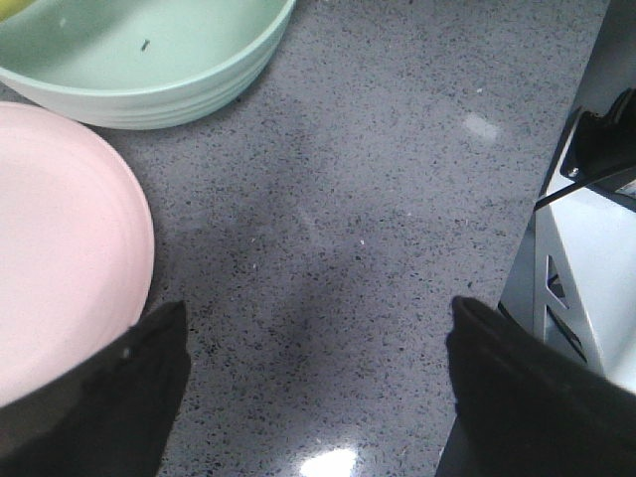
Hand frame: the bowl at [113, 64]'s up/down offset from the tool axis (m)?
0.053 metres up.
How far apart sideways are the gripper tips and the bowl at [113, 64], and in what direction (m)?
0.129 metres left.
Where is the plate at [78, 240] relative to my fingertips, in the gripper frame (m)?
0.137 metres left, then 0.041 metres down, then 0.169 metres forward.
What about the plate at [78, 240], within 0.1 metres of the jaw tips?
No.
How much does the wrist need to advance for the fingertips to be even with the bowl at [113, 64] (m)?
0.239 metres.
